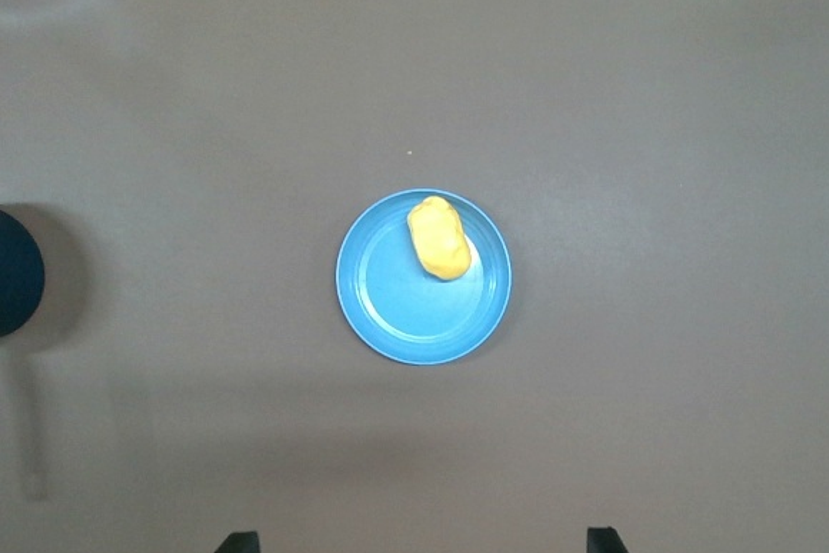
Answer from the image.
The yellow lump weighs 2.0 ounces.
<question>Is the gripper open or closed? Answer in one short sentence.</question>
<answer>The gripper is open.</answer>
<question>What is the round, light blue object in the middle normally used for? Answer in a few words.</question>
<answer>Serving or holding food</answer>
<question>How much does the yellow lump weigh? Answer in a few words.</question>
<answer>2.0 ounces</answer>
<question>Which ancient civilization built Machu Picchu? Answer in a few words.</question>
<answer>The Inca</answer>
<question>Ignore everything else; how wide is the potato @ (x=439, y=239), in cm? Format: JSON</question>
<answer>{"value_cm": 5.6}</answer>
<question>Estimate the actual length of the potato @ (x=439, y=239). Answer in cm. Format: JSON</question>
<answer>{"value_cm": 9.0}</answer>
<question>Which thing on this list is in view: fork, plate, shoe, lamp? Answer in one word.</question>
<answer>Plate</answer>
